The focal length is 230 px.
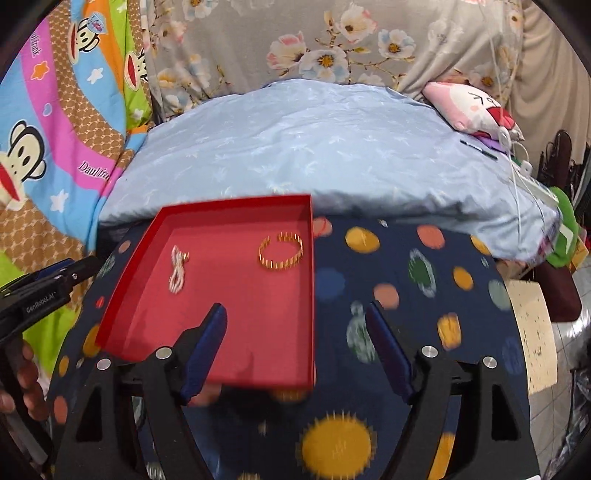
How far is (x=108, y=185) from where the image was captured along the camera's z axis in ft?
1.344

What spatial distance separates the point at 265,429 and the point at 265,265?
192 millimetres

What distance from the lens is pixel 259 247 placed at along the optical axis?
30.2 cm

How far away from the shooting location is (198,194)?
1.158 feet

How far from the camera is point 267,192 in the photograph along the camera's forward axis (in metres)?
0.334

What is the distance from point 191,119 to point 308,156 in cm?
61.9

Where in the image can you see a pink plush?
[476, 107]

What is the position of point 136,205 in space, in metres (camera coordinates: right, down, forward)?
(-0.307, -0.084, 0.357)

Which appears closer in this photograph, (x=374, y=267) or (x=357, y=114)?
(x=374, y=267)

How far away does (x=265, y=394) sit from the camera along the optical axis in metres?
0.182

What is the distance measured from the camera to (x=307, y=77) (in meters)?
0.815

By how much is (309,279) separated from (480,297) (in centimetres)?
23.4

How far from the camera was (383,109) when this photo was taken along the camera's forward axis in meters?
0.693

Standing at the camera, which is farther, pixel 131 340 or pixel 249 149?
pixel 249 149

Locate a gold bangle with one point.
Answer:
(280, 252)

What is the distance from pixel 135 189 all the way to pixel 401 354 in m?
0.532

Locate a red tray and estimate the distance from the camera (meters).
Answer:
(125,281), 0.233 meters

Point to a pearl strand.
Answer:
(177, 268)

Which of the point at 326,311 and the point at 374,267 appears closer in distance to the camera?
the point at 326,311

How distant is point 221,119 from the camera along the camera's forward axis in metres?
0.674

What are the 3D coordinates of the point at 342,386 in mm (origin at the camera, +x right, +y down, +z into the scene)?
(43, 129, 183)
